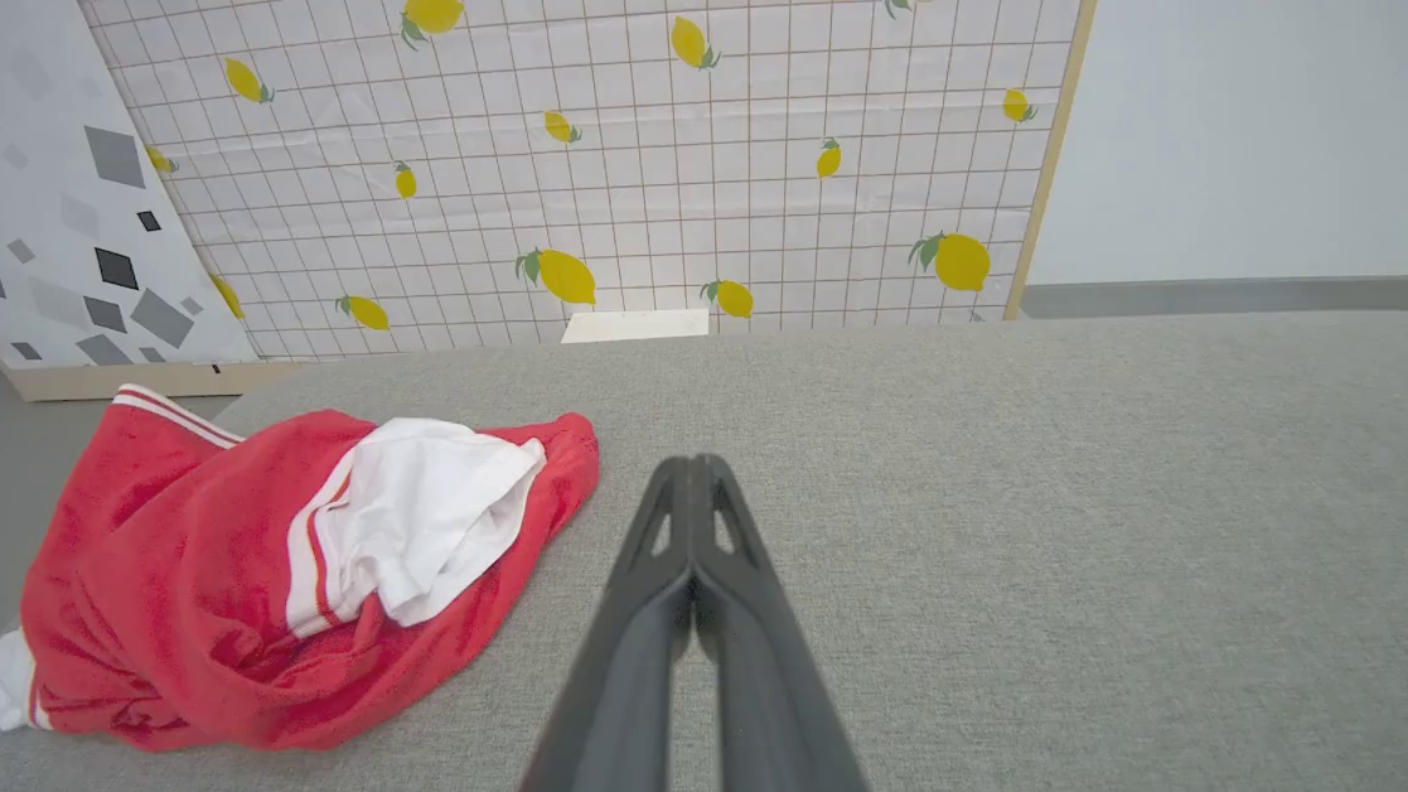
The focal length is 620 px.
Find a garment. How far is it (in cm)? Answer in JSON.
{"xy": [245, 580], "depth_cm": 20.9}
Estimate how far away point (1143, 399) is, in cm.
33.7
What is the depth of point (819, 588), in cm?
25.3
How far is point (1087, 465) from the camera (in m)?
0.29
